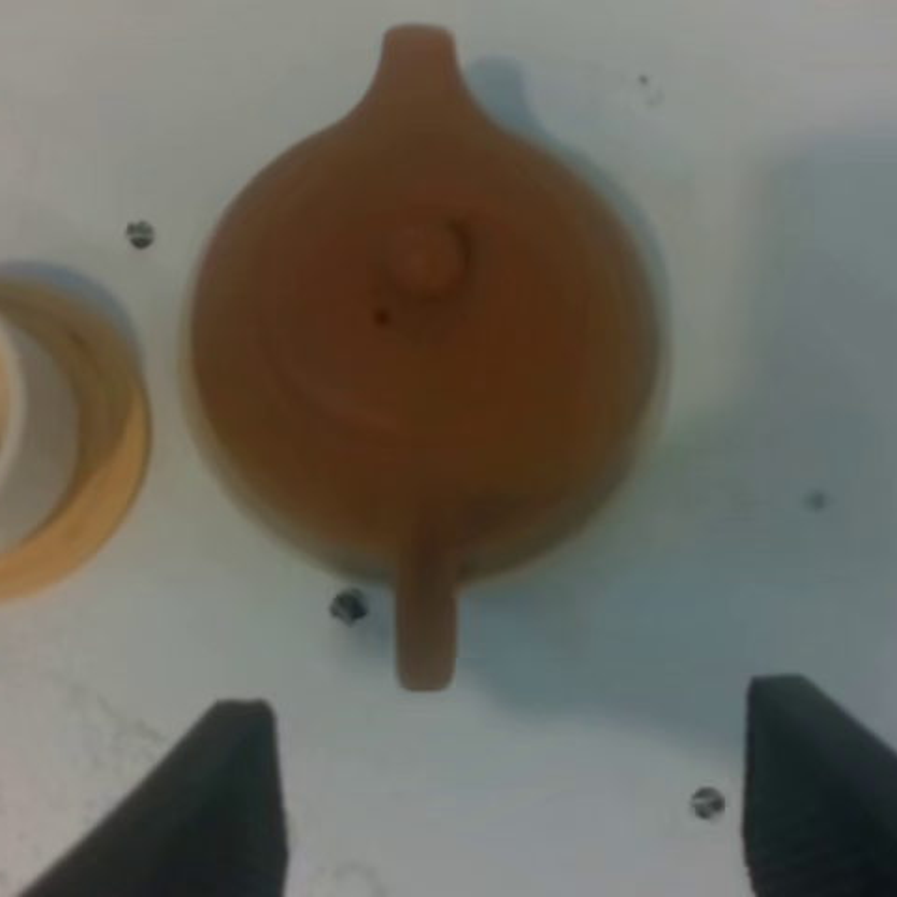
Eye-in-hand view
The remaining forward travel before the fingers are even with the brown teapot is 3.4 in.
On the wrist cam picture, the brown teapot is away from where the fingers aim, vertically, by 0.6 in up.
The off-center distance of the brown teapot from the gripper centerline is 0.2 in left.
